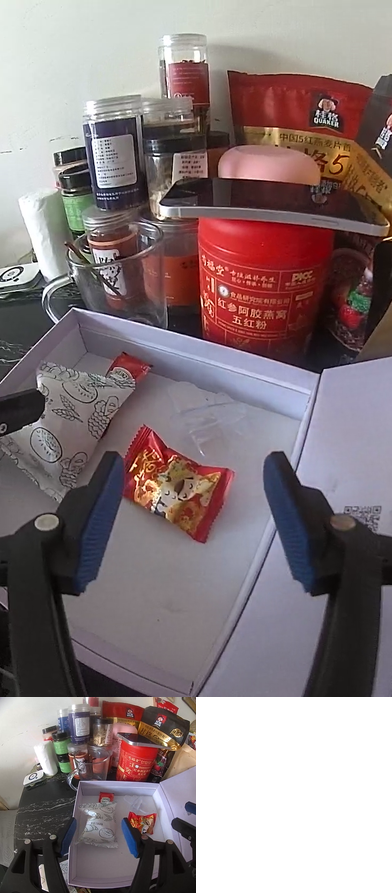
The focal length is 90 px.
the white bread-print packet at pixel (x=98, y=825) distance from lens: 16.9 cm
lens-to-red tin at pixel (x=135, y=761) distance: 20.7 cm
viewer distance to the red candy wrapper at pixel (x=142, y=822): 19.3 cm
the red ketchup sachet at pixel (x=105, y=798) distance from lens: 24.9 cm
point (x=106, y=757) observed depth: 25.1 cm
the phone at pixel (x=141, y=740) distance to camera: 15.8 cm
